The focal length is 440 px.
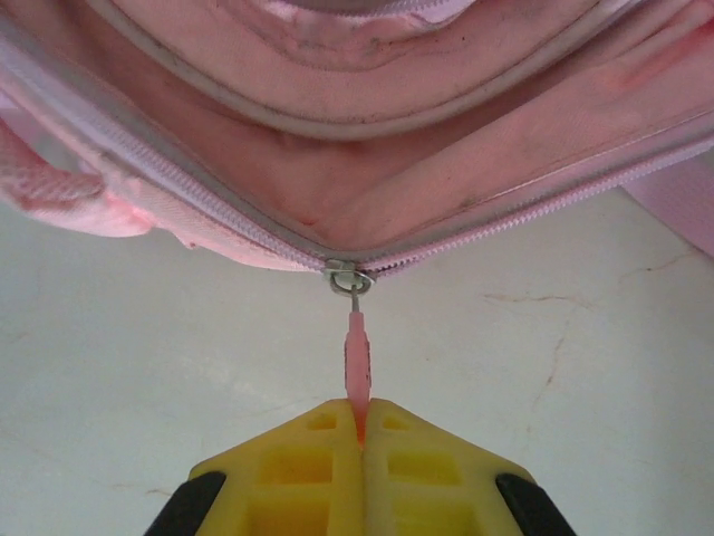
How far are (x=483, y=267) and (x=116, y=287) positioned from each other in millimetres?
179

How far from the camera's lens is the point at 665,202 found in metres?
0.173

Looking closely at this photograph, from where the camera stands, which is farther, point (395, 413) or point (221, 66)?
point (221, 66)

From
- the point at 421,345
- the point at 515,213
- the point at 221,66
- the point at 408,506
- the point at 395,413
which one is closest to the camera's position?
the point at 408,506

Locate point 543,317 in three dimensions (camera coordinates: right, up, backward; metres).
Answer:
(0.080, -0.022, -0.184)

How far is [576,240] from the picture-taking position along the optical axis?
18.1cm

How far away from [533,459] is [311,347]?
108 mm

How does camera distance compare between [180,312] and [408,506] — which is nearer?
[408,506]

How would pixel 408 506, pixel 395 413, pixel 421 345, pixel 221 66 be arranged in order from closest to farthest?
pixel 408 506
pixel 395 413
pixel 221 66
pixel 421 345

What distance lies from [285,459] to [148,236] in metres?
0.177

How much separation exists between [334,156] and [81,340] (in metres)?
0.166

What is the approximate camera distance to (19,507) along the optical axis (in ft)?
0.762

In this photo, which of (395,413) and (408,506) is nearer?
(408,506)

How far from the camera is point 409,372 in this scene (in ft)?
0.637

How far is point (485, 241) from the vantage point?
0.187 m

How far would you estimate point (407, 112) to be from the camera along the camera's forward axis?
0.513ft

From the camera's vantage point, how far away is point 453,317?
0.625 ft

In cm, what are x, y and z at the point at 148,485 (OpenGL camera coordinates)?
(-10.3, -11.0, -21.8)

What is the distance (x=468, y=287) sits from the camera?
0.189 m

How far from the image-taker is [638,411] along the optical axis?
178mm

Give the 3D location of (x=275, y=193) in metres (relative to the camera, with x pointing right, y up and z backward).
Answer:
(-0.029, 0.027, -0.164)

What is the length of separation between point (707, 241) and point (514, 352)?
0.284 feet
